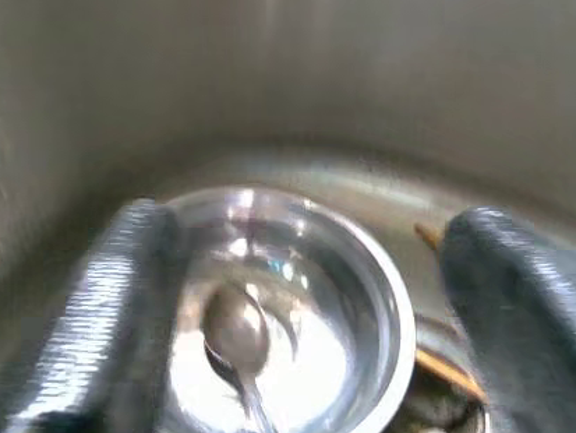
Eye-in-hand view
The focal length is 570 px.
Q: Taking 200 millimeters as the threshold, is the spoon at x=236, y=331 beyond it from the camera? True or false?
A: true
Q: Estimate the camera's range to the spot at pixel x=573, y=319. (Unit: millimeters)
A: 67 millimeters
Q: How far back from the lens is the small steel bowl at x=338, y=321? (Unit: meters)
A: 0.300 meters
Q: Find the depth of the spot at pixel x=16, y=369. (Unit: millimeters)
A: 59 millimeters
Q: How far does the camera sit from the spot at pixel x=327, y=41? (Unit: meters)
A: 0.306 meters
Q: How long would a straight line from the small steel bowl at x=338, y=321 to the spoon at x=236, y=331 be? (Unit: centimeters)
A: 5.4 centimeters
